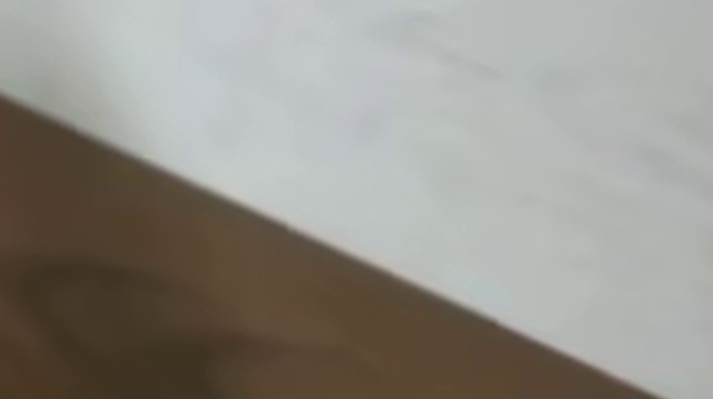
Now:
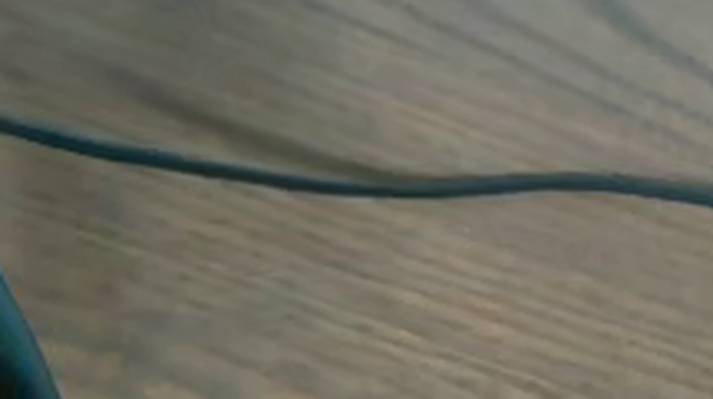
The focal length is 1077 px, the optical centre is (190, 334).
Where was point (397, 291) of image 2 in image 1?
out of view
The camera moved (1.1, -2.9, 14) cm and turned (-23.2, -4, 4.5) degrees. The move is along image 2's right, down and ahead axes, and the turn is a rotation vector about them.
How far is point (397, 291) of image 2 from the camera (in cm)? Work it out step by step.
In image 1: out of view, so can't triangulate
Depth ≈ 33.3 cm
